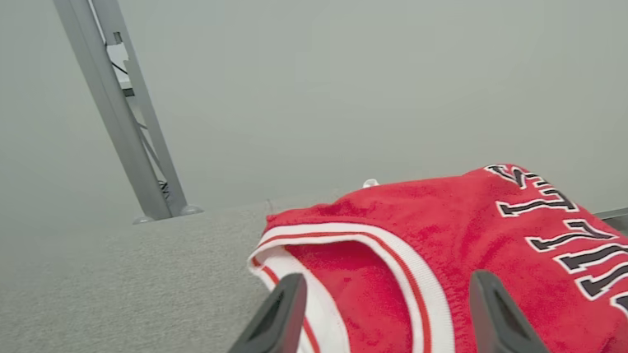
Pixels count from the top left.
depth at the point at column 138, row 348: 23.6 centimetres
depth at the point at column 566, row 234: 20.1 centimetres
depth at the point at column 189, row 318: 25.6 centimetres
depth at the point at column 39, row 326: 27.1 centimetres
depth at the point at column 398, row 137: 71.2 centimetres
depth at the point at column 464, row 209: 20.8 centimetres
